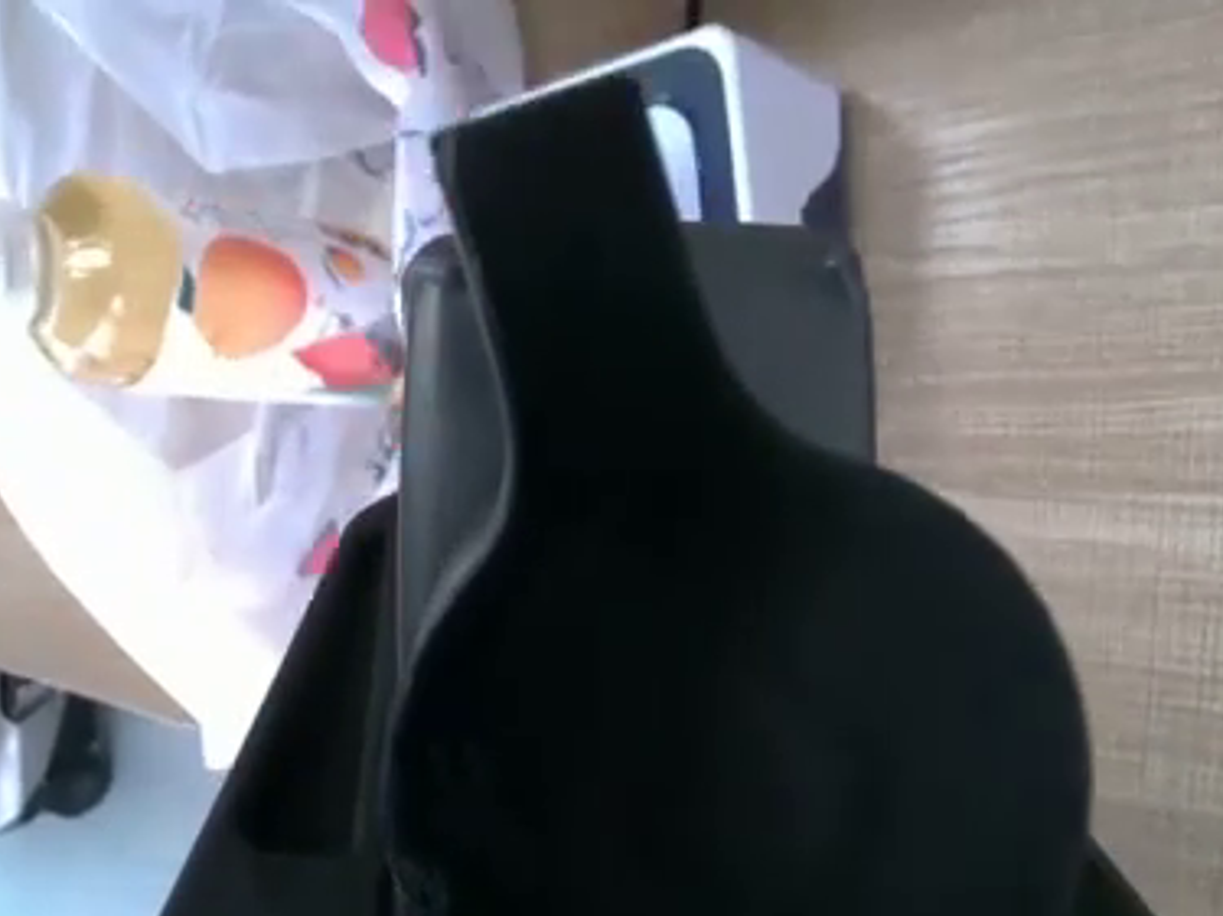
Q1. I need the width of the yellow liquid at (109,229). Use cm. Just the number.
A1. 3.9

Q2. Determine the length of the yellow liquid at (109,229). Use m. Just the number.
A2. 0.063

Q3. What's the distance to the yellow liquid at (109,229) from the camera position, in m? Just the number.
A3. 0.326

